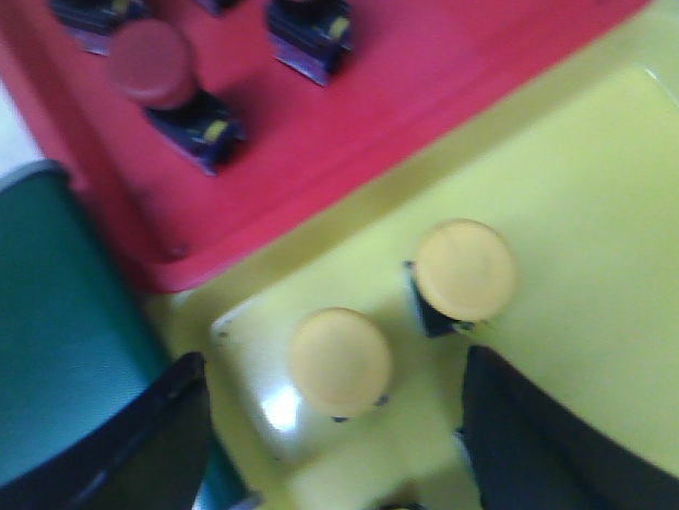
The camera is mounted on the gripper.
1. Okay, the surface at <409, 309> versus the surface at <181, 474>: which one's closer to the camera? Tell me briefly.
Closer: the surface at <181, 474>
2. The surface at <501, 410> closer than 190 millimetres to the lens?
yes
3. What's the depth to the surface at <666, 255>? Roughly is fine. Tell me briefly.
I'd say 277 millimetres.
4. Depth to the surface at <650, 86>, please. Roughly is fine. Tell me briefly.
The surface at <650, 86> sits about 298 millimetres away.
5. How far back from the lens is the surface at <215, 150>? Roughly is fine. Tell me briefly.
Depth: 270 millimetres.
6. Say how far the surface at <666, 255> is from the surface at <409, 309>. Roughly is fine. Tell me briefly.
Roughly 133 millimetres.
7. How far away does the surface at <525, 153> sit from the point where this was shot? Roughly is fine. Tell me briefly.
About 291 millimetres from the camera.
